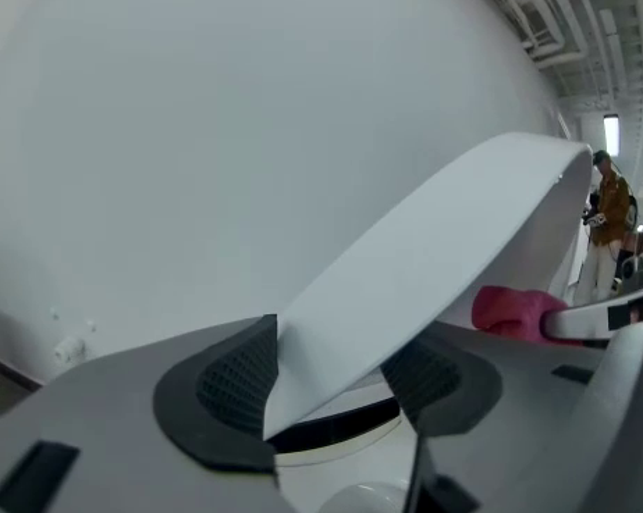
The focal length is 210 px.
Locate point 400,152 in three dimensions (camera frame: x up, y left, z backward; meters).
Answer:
(0.312, -0.241, -0.560)

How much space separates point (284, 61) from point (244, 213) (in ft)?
1.31

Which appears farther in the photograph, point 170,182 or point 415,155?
point 415,155

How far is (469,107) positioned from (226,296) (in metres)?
1.13

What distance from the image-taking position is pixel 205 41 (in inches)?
11.90

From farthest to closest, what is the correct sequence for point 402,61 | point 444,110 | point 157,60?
point 444,110, point 402,61, point 157,60

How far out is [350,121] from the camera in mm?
483

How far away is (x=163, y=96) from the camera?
0.32 metres

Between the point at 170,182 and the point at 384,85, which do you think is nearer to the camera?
the point at 170,182

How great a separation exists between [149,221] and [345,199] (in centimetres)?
48.5

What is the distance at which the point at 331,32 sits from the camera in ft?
1.27

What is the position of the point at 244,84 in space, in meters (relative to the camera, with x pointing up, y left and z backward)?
(0.394, 0.188, -0.372)

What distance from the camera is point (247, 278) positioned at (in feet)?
1.67

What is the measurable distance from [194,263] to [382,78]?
733mm

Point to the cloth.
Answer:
(511, 310)

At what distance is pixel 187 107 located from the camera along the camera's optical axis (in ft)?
1.15

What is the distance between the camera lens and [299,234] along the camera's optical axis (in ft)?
1.72

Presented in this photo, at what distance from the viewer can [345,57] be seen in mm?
423
